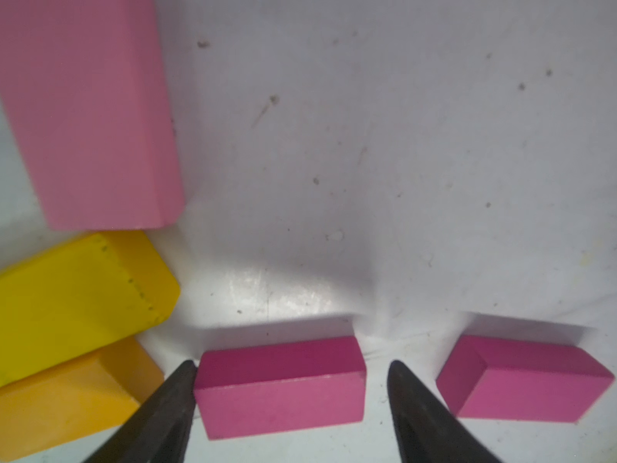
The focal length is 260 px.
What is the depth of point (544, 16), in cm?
6.5
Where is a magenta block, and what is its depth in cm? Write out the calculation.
Pixel: (279, 384)
Opposite edges: (195, 397), (366, 378)
Span in pixels = √((366 - 195)² + (397 - 378)²) = 172 px
True span ≈ 5.9 cm
Depth = focal length · true span / span in pixels = 260 · 5.9 / 172 = 8.9 cm
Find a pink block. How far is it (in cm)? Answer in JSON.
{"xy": [85, 112], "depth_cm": 5.3}
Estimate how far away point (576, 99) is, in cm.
7.3
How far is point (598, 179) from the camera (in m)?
0.083
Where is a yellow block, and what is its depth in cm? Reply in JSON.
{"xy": [44, 309], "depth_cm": 7.3}
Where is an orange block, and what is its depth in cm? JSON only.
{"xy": [52, 404], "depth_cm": 8.5}
